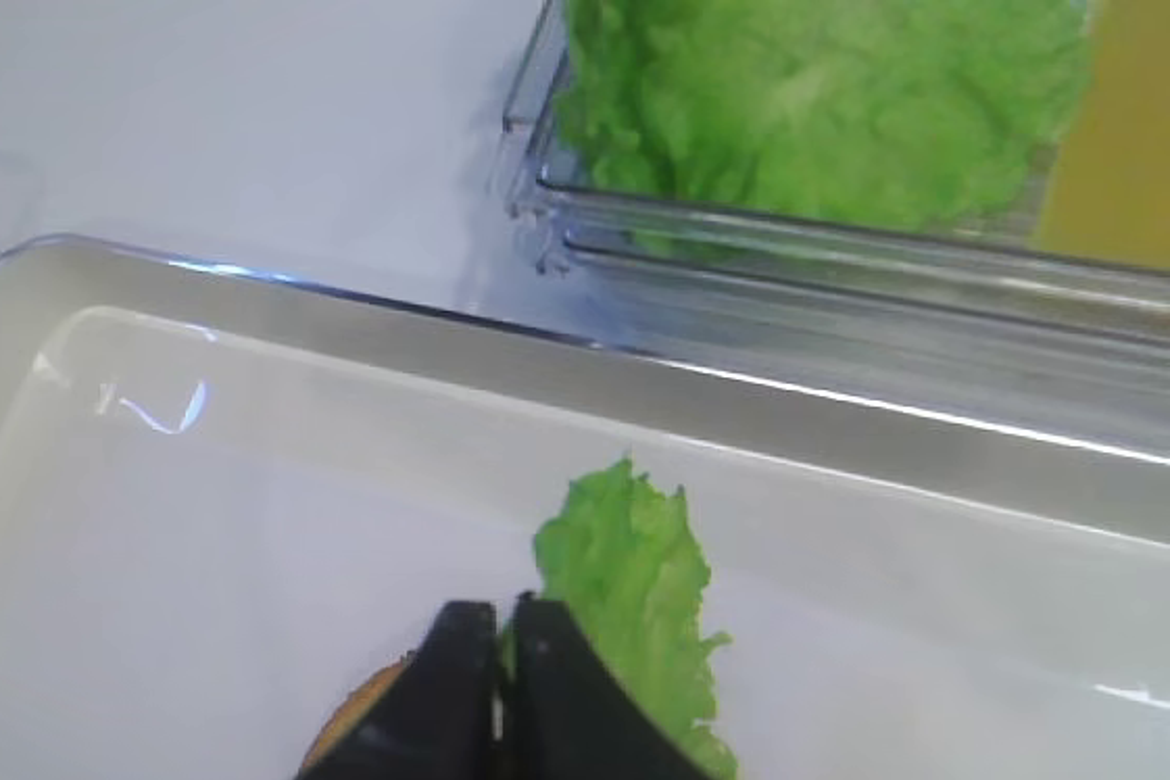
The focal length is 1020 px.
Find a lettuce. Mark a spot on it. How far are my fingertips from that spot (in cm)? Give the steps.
Where the fingertips would meet: at (506, 750), depth ≈ 11.9 cm
Lettuce: at (866, 113), depth ≈ 22.7 cm
Forward = object depth - fingertip depth = 22.7 - 11.9 = 10.8 cm
Right of the fingertips ≈ 7.9 cm
Down from the fingertips ≈ -11.2 cm
Distance = √(forward² + right² + down²) = √(10.8² + 7.9² + (-11.2)²) = 17.4 cm
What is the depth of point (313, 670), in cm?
25.8
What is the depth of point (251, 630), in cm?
26.7
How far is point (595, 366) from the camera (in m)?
0.245
